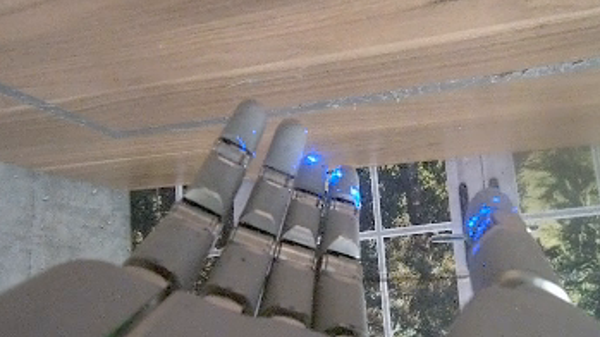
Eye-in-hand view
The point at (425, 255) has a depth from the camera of 57.3 cm.
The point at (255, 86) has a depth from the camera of 36.5 cm.
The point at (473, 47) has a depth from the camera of 29.7 cm.
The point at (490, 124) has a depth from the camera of 45.0 cm.
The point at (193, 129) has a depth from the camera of 47.3 cm.
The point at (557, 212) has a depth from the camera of 51.6 cm.
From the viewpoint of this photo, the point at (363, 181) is 63.5 cm away.
